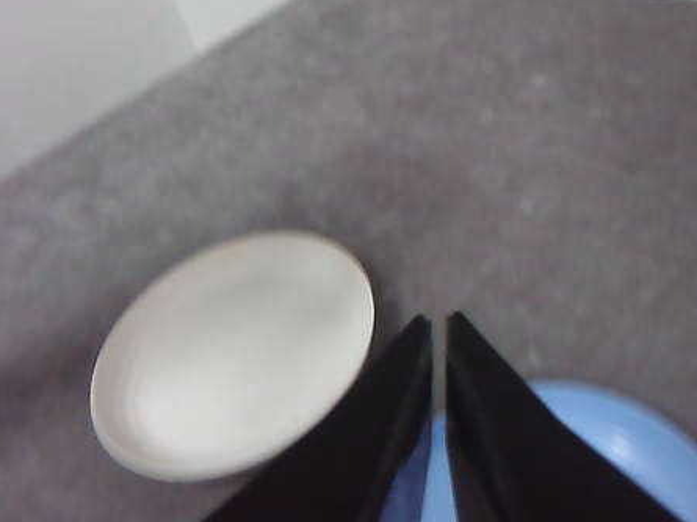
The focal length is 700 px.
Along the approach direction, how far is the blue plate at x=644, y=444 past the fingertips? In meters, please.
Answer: That'd be 0.202 m.
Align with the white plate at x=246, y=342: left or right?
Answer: Left, that's it.
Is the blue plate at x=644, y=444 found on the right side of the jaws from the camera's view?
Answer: Yep.
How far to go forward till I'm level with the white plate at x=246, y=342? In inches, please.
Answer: That'd be 12.9 in.
